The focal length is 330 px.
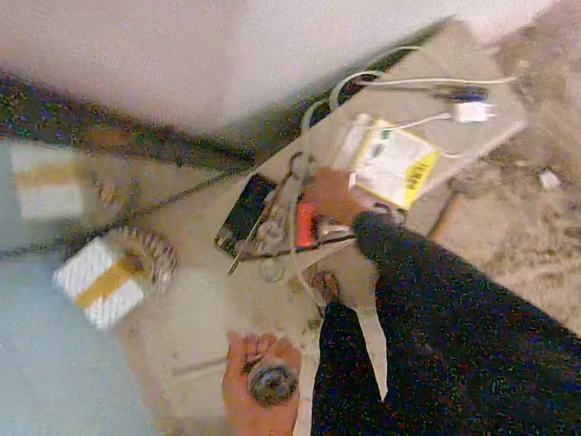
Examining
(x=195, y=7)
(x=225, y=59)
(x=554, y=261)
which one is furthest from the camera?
(x=554, y=261)

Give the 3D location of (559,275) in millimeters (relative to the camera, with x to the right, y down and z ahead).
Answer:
(899, 191, 1050)

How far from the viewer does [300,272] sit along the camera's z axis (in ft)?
2.270

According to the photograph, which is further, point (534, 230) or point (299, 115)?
point (534, 230)

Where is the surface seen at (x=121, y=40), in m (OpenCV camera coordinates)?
(-0.244, -0.256, 0.499)

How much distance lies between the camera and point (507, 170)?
1070 mm

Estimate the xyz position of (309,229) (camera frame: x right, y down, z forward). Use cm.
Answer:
(4.0, 2.4, 67.1)

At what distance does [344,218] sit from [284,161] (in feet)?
0.545

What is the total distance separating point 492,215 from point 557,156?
0.904 feet

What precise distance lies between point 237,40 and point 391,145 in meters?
0.344

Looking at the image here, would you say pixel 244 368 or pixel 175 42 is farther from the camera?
pixel 175 42

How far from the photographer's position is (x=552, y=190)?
40.50 inches

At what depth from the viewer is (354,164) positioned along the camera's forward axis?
642 mm

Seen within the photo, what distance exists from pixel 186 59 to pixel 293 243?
1.254 ft

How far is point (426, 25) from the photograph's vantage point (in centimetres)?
62.0

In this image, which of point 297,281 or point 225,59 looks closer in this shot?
point 225,59

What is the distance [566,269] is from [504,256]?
203mm

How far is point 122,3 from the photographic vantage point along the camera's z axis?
18.94 inches

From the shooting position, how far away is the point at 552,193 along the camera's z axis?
1.027m

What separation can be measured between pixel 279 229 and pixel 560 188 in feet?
3.141

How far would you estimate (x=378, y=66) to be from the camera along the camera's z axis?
2.152 ft

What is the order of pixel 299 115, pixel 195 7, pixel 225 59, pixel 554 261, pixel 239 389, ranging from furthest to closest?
pixel 554 261 > pixel 299 115 > pixel 225 59 > pixel 195 7 > pixel 239 389

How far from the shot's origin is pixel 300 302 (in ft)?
2.280
